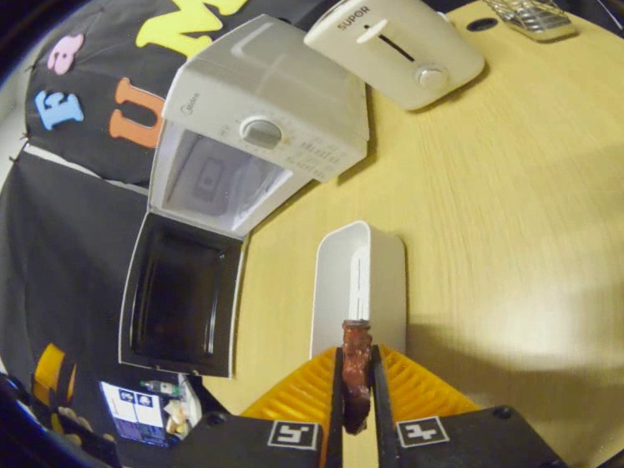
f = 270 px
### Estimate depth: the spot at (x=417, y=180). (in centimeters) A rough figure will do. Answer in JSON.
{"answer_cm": 24}

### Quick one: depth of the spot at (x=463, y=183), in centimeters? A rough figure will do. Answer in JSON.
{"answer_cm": 20}

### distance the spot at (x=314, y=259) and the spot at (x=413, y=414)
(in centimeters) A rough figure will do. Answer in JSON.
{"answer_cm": 28}

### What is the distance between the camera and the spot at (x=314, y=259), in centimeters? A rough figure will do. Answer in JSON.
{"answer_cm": 34}

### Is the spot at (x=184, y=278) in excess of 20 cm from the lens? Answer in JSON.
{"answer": true}

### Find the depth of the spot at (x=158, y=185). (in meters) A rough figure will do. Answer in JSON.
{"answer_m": 0.41}

